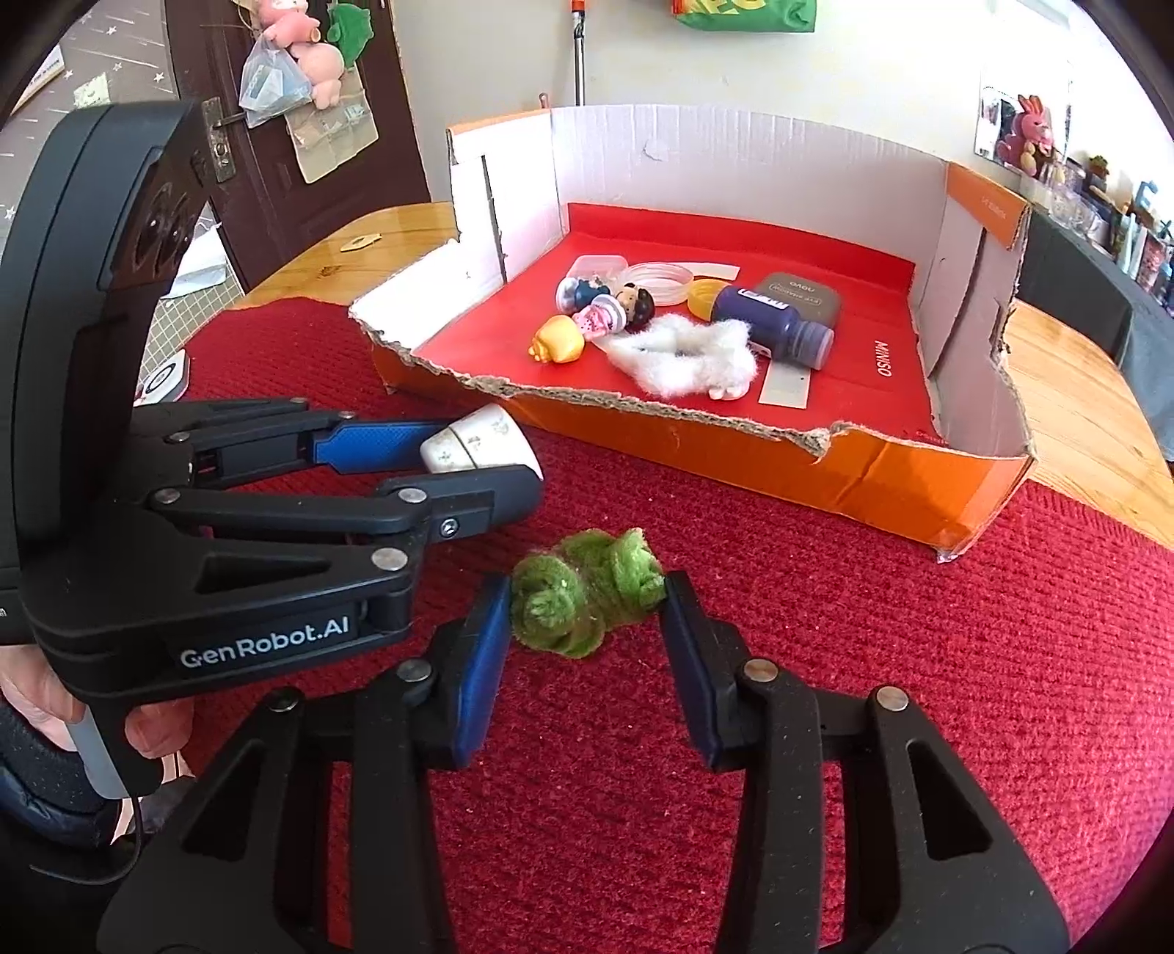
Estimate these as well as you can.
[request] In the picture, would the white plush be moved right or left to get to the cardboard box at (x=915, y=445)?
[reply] right
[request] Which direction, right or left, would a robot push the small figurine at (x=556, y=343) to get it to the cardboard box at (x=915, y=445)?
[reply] right
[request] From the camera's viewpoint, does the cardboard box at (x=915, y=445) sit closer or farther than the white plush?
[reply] closer
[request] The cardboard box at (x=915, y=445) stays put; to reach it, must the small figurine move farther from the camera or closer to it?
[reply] closer
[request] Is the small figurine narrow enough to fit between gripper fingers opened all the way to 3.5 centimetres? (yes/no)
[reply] yes
